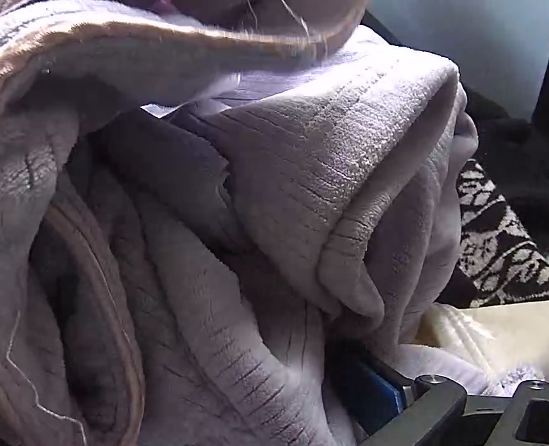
> Is point (466, 68) nearer than 50 centimetres to the camera or not?
no
> Tell me how far into the scene point (526, 375) sits, measured from the camera. No need to be exact.
16 centimetres
> Point (514, 158) vs point (518, 355), which is nearer the lens?
point (518, 355)
